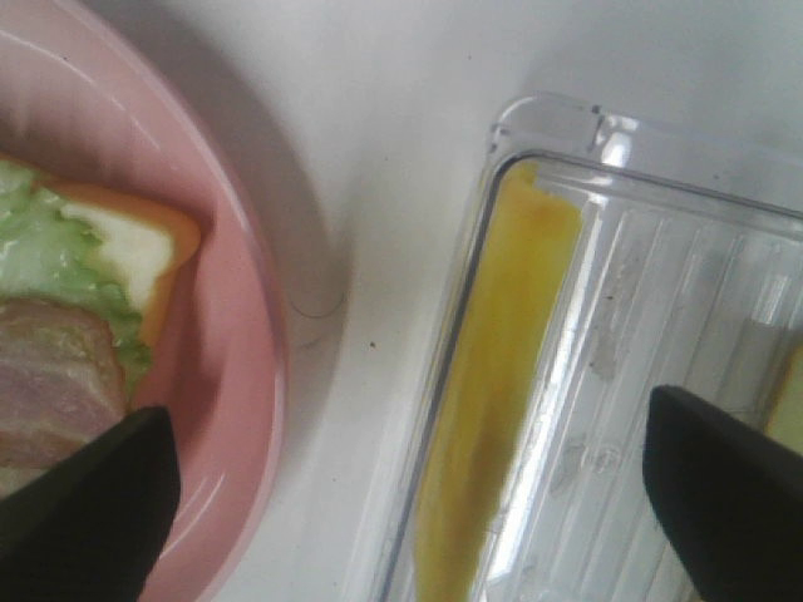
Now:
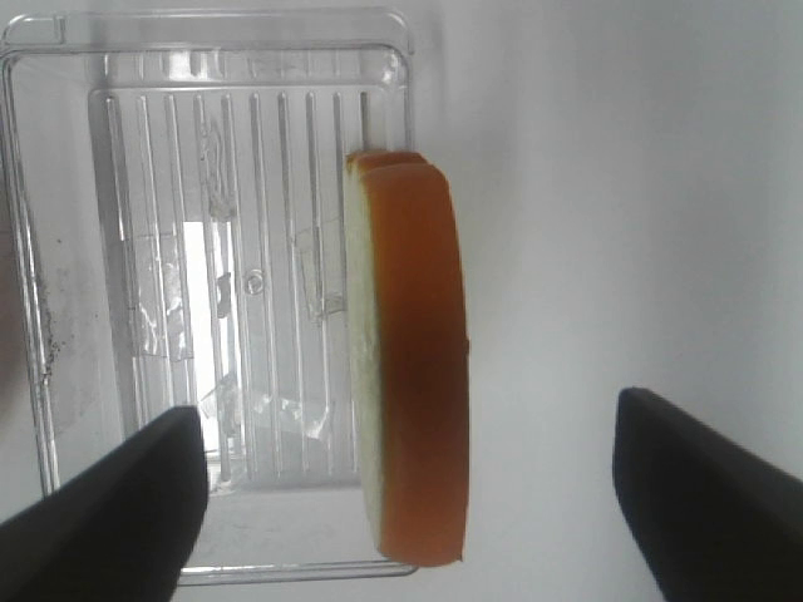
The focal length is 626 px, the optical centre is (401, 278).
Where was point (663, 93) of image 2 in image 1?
out of view
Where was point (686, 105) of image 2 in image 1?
out of view
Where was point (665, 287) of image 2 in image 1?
out of view
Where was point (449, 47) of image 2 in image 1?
out of view
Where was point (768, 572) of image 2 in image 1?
on the gripper
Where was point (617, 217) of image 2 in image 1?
out of view
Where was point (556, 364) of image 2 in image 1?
out of view
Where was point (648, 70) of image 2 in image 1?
out of view
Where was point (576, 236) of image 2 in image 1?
out of view
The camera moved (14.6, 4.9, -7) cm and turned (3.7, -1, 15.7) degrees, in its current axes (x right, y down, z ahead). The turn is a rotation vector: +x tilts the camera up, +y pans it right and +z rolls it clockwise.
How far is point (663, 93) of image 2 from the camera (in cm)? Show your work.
Same point in image 1: out of view, so can't triangulate
Depth by eye: about 26.1 cm
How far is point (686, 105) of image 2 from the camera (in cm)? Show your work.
Same point in image 1: out of view, so can't triangulate
Depth by eye: about 26.3 cm
